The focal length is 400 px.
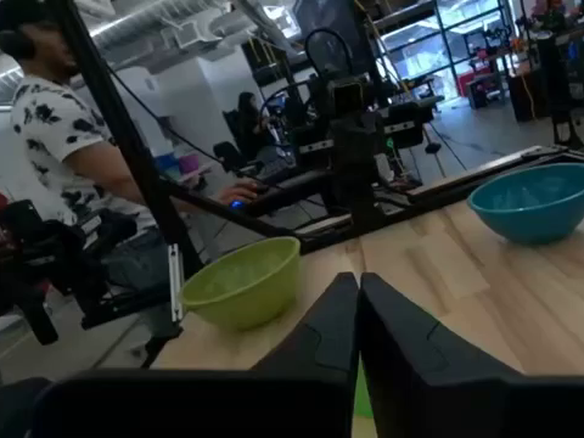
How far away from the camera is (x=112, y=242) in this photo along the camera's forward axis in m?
0.874

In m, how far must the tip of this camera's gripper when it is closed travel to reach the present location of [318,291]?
0.484

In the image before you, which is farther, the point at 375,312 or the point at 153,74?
the point at 153,74

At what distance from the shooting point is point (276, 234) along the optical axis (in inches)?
30.18

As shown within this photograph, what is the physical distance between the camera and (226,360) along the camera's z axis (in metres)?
0.502

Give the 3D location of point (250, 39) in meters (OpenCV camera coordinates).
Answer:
(-0.514, -2.240, 4.968)

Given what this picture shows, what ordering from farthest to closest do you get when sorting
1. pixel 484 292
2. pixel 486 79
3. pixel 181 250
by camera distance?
1. pixel 486 79
2. pixel 181 250
3. pixel 484 292

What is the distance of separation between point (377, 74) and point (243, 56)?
425.2 cm

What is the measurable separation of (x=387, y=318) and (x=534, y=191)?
54.4 centimetres

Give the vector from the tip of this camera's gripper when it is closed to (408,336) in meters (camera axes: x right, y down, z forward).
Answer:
(0.003, 0.002, -0.040)

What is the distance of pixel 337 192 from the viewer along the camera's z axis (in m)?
0.730

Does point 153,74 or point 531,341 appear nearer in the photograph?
point 531,341

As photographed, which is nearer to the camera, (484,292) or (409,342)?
(409,342)

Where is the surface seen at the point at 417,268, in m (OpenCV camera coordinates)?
(0.172, 0.067, 0.528)

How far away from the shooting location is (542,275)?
40.0 centimetres

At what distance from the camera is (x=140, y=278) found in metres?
0.879

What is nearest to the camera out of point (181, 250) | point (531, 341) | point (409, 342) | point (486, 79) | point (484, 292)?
point (409, 342)

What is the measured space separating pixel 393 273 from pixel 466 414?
0.517 meters

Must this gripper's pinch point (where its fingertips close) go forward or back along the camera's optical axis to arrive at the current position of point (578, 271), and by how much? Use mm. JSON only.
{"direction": "forward", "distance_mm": 274}

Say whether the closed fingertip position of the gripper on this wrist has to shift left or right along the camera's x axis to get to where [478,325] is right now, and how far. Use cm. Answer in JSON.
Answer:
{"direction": "right", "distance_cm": 16.4}

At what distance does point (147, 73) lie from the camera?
499.8 cm

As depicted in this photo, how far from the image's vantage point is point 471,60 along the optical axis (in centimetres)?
468.0

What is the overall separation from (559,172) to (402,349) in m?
0.550

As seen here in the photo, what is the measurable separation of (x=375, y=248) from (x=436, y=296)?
8.31 inches

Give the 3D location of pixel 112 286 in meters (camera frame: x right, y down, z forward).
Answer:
(-0.390, 0.147, 0.884)

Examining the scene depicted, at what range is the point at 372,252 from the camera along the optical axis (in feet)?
2.103

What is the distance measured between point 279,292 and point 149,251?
1.462 feet
